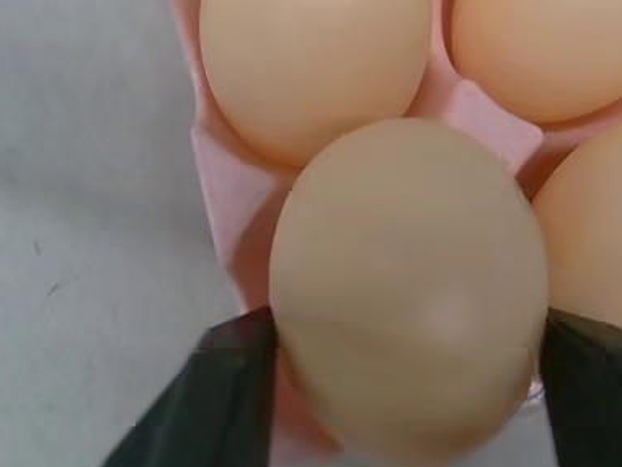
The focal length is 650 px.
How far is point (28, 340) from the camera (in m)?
0.126
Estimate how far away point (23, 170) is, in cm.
12.5
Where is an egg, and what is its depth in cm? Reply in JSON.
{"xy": [407, 288], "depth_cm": 8.2}
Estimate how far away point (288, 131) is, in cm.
9.8
